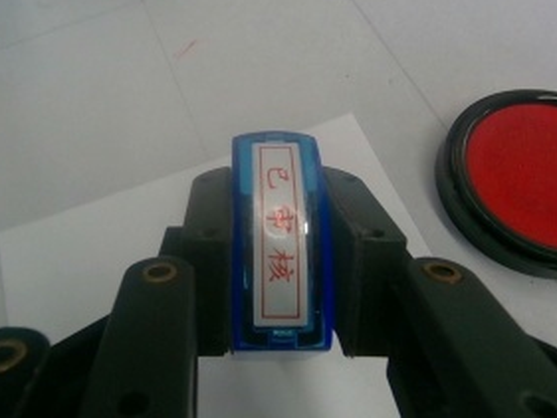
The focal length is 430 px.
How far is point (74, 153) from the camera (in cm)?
17.9
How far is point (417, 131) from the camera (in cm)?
17.1
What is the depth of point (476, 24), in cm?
19.1
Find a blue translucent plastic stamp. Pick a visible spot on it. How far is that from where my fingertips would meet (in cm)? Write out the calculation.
Where the fingertips would meet: at (269, 204), depth ≈ 11.2 cm
Blue translucent plastic stamp: at (280, 222), depth ≈ 8.8 cm
Forward = object depth − fingertip depth = 8.8 − 11.2 = -2.4 cm
Right of the fingertips ≈ 0.0 cm
Down from the fingertips ≈ 0.2 cm
Total distance = √(forward² + right² + down²) = √((-2.4)² + 0.0² + 0.2²) = 2.4 cm
